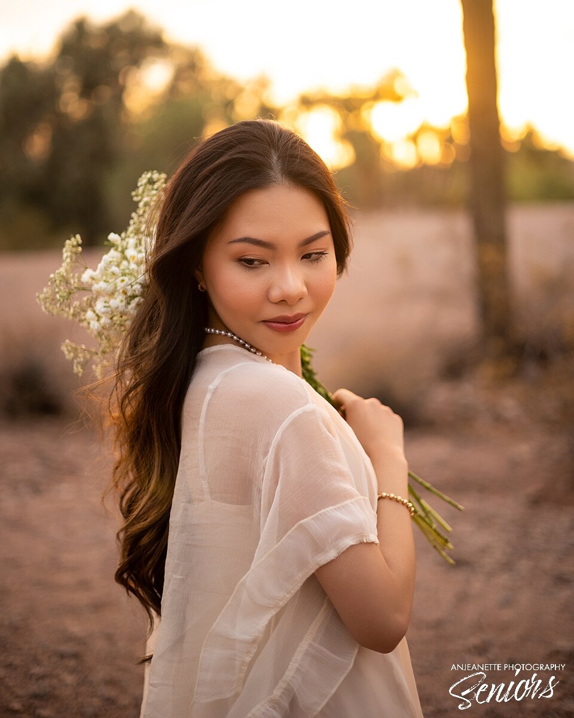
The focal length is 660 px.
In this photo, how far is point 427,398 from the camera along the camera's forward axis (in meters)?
6.88

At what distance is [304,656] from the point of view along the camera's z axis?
146cm

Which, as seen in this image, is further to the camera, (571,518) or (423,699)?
(571,518)

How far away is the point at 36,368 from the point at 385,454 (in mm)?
5630

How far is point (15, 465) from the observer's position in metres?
5.59

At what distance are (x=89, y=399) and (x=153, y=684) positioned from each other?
92 cm

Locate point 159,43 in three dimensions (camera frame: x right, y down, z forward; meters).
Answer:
(-5.48, -13.51, 28.52)

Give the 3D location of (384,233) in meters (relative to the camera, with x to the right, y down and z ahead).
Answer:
(2.42, -3.12, 16.45)

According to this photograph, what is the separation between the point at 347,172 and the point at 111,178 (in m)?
11.0

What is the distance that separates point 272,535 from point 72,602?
2771mm

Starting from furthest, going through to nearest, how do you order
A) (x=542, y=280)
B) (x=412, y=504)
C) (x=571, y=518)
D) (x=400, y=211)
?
(x=400, y=211)
(x=542, y=280)
(x=571, y=518)
(x=412, y=504)

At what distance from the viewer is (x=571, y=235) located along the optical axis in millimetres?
8188

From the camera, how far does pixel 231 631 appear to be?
145 cm

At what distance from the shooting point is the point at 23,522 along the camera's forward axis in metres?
4.69

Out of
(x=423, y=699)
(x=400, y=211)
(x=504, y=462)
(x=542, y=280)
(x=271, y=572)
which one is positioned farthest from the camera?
(x=400, y=211)

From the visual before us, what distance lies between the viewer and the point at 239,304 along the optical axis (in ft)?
5.14

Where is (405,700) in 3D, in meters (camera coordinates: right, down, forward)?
(0.28, 0.81, 1.57)

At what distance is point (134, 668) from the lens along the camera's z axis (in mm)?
3160

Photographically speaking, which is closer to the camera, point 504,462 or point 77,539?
point 77,539

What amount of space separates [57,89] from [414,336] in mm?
22338

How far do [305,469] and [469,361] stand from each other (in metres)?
6.97

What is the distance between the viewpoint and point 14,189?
24859 millimetres

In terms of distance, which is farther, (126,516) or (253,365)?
(126,516)
